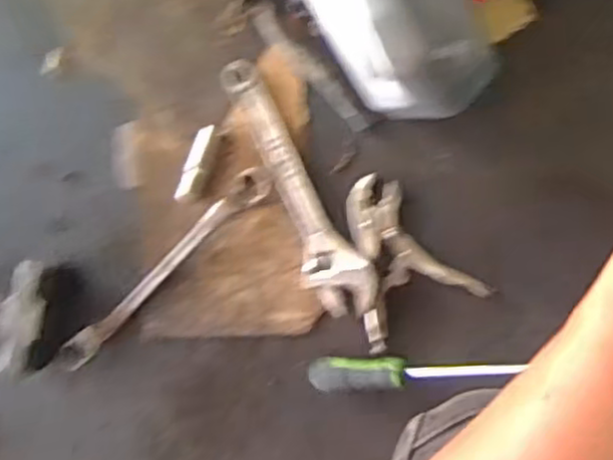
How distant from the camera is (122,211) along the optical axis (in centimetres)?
82.3

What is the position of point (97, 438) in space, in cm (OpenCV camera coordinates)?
(-23.3, 23.6, 93.6)

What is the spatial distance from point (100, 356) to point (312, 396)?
245mm

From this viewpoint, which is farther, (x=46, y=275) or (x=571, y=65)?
(x=46, y=275)

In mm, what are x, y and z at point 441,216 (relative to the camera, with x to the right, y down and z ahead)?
(142, -15, 748)

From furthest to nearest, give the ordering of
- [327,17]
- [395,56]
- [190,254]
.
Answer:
[190,254], [327,17], [395,56]

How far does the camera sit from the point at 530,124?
0.72m

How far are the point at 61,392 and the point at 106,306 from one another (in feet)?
0.45

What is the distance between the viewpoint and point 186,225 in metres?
0.81

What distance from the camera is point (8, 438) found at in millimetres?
960

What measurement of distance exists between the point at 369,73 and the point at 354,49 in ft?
0.08

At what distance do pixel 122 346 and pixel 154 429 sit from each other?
9.7 cm

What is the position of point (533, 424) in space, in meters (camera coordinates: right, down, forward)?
(0.092, 0.077, 0.293)

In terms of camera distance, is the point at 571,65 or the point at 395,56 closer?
the point at 395,56

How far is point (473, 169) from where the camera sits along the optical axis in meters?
0.74

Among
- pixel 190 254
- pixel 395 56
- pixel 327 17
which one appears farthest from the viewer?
pixel 190 254

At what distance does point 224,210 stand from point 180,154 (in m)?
0.09

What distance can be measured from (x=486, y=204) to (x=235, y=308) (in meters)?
0.29

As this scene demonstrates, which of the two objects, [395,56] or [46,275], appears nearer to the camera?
[395,56]

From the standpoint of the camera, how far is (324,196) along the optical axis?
774mm

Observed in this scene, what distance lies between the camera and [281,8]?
29.63 inches

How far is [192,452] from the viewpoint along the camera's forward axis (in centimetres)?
87.5

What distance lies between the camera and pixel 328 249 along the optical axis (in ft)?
2.54
